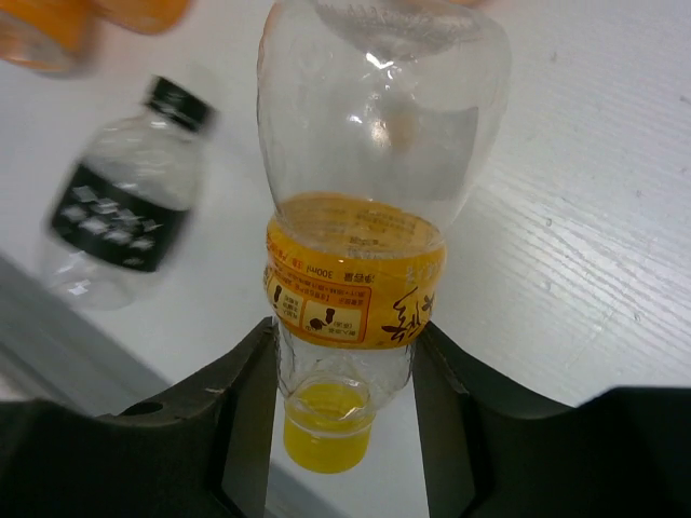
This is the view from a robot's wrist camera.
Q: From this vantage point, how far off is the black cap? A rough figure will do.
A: I'd estimate 225 mm.
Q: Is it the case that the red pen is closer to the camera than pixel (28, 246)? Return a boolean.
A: I don't see a red pen.
